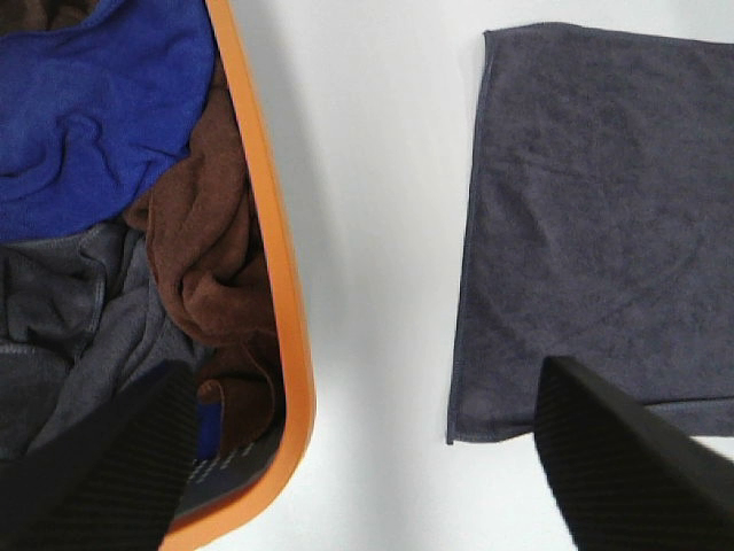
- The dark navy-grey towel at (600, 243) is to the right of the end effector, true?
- yep
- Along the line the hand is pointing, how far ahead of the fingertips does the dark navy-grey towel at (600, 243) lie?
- about 30.7 cm
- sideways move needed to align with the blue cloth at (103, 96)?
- 17.1 cm left
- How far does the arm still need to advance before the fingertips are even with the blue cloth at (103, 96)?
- about 29.7 cm
